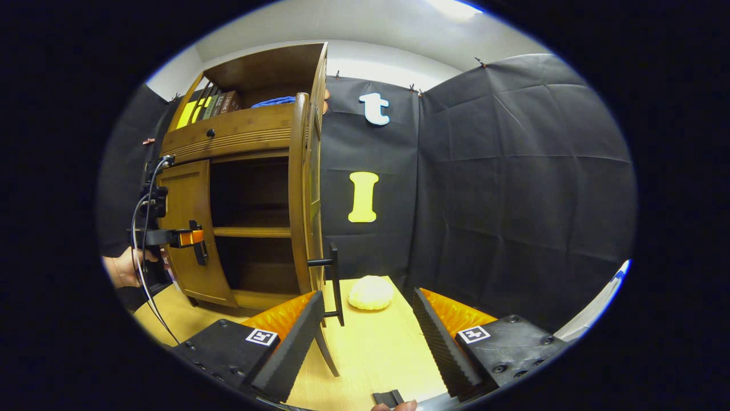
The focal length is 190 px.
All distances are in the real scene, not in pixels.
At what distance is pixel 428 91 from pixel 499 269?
1.33 metres

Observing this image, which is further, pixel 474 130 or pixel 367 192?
pixel 367 192

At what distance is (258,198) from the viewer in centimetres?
69.7

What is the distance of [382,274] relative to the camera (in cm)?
118.2

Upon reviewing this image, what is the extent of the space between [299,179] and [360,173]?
0.91 meters

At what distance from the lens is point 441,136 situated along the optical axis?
0.92m

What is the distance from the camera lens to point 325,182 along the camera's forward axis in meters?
0.98

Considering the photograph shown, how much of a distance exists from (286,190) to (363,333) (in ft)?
2.27

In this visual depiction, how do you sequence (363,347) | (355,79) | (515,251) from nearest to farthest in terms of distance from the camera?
(363,347), (515,251), (355,79)

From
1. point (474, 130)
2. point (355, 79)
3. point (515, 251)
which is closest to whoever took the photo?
point (515, 251)

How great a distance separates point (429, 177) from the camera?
1035 mm

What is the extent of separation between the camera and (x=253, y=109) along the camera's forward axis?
1.162 feet

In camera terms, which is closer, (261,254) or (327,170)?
(261,254)

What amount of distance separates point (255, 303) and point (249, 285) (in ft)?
0.46

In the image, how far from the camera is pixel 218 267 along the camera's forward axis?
1.245 ft

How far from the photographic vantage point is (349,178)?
3.341 ft

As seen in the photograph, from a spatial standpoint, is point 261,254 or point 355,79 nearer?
point 261,254

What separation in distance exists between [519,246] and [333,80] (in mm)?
1446

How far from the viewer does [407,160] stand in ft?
3.63

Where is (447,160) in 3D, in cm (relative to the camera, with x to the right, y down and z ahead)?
(43.6, -30.2, 89.1)

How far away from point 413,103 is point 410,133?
12.30 inches

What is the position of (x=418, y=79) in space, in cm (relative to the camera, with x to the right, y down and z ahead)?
(42.5, -122.3, 109.7)

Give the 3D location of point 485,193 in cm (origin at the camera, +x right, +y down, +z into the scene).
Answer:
(51.9, -8.0, 68.1)
